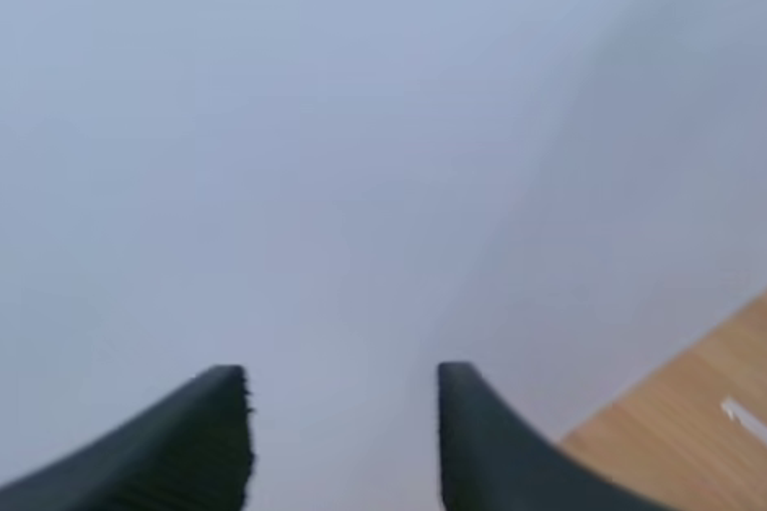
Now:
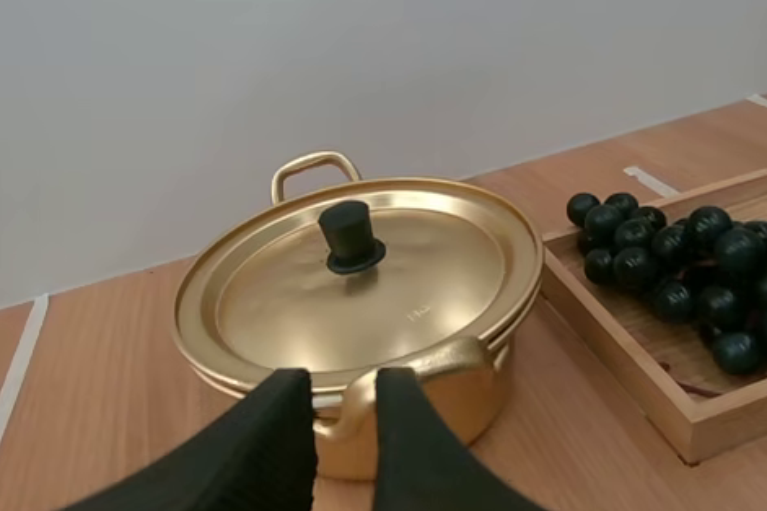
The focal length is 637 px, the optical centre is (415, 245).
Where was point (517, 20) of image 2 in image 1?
[599, 303]
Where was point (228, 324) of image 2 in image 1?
out of view
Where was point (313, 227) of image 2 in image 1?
out of view
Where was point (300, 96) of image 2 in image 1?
[410, 446]
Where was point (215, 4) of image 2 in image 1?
[321, 418]
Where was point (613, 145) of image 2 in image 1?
[695, 361]
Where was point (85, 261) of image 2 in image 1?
out of view
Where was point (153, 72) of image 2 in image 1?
[272, 491]
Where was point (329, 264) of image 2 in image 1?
out of view
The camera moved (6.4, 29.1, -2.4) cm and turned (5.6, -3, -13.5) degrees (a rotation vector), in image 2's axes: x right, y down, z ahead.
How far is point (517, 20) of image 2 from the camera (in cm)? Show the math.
Same point in image 1: (599, 303)
Lens distortion: small
Without the rotation = (599, 303) rotated by (-5.6, 3, 13.5) degrees = (612, 415)
Disparity in y = 415 - 20 = 395 px
Pixels from centre = 415 - 245 = 170 px
Depth = (focal length · move down - pixels from centre · move ahead) / disparity = (637 · 29.1 - 170 · (-2.4)) / 395 = (18536.7 - (-408)) / 395 = 18944.7 / 395 = 48.0 cm
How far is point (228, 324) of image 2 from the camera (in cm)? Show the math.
Same point in image 1: out of view, so can't triangulate
Depth ≈ 27.6 cm
